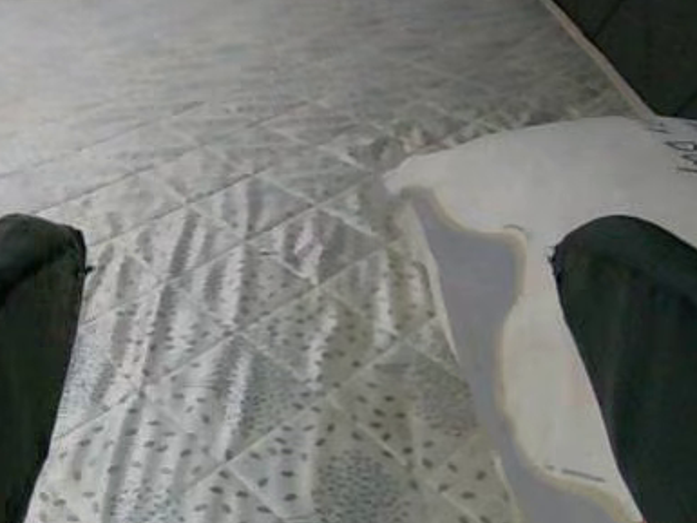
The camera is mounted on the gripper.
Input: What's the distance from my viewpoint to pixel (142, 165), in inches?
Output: Roughly 32.9 in.
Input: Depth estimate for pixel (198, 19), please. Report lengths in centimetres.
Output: Approximately 121.6 cm.
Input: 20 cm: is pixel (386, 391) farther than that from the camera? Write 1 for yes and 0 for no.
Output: 1
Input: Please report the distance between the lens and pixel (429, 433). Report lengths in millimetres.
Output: Depth: 562 mm.
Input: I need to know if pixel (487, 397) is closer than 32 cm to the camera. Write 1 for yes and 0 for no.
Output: 0
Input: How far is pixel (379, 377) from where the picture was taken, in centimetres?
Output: About 60.1 cm.
